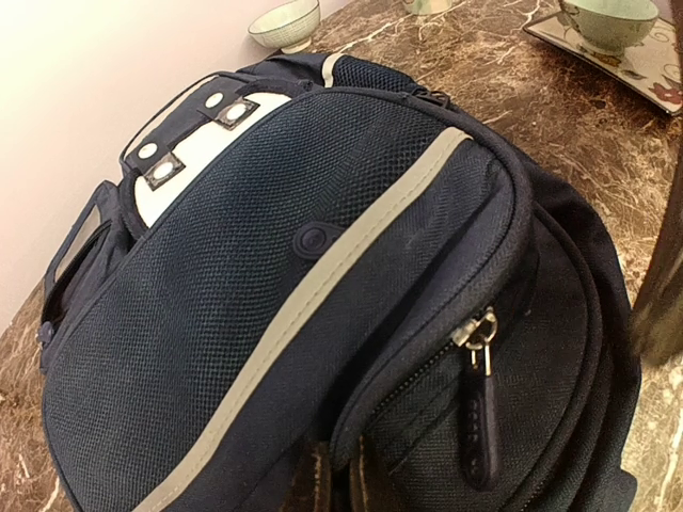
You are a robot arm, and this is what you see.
[request] What's the front-to-back distance from pixel (380, 216) to pixel (545, 156), relative to the camera?
[A] 19.4 centimeters
[B] 9.8 centimeters
[C] 27.4 centimeters
[D] 13.8 centimeters
[reply] [D] 13.8 centimeters
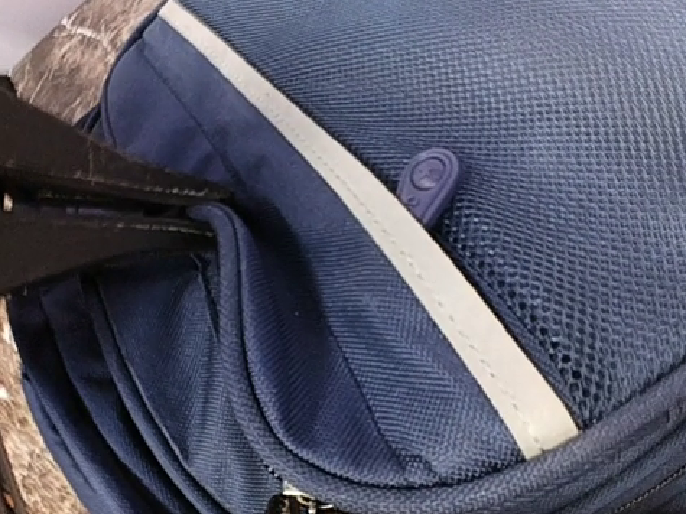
[request] What's the front-to-back distance from pixel (526, 305) to pixel (101, 246), relative to the camera?
[reply] 2.2 centimeters
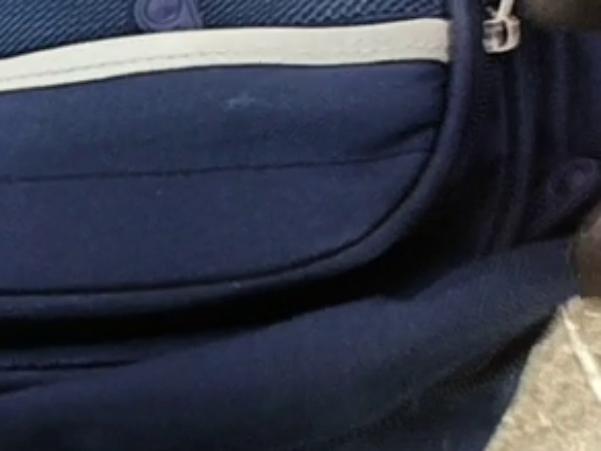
[request] What's the front-to-back distance from pixel (425, 270) to pixel (587, 439), relative to the camera?
[A] 13.1 centimeters
[B] 6.4 centimeters
[C] 9.1 centimeters
[reply] [B] 6.4 centimeters
